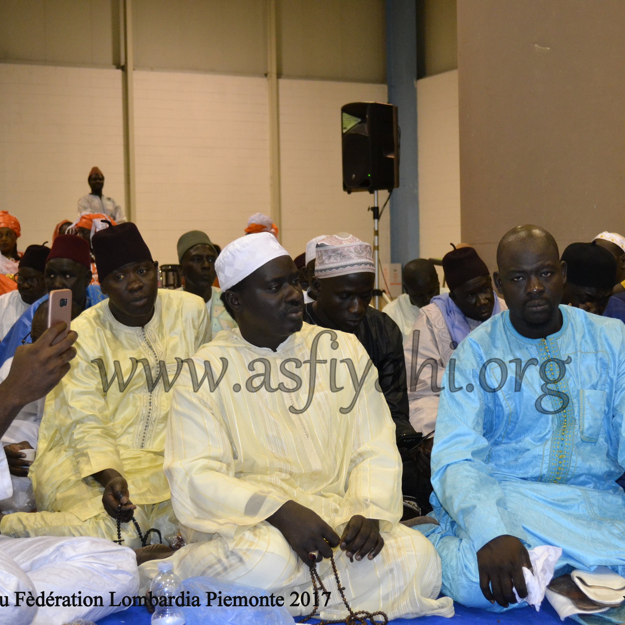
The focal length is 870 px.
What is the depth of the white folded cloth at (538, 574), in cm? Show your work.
Edges: (551, 545), (529, 604)
Physical size ≈ 19.1 cm
Size in the image = √((551 − 529)² + (604 − 545)²) = 63 px
Distance = focal length × physical size ÷ size in the image = 870 × 19.1 ÷ 63 = 263.8 cm
